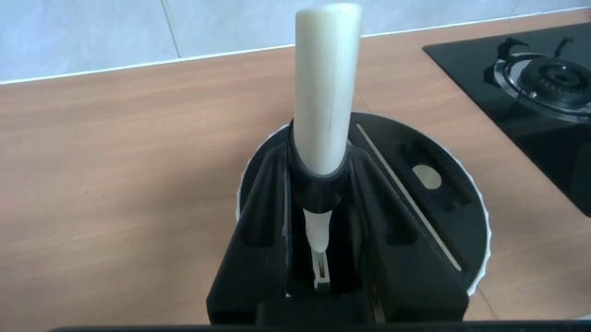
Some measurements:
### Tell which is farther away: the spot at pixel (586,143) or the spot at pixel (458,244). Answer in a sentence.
In terms of distance to the camera, between the spot at pixel (586,143) and the spot at pixel (458,244) the larger belongs to the spot at pixel (586,143).

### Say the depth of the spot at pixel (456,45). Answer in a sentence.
The z-distance from the camera to the spot at pixel (456,45) is 615 mm.

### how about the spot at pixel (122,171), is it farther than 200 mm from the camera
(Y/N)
Y.

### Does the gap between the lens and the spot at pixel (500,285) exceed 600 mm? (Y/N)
N.

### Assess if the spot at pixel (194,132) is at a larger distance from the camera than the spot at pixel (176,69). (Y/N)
N.

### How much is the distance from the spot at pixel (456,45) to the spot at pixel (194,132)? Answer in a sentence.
The spot at pixel (194,132) lies at a distance from the spot at pixel (456,45) of about 553 mm.

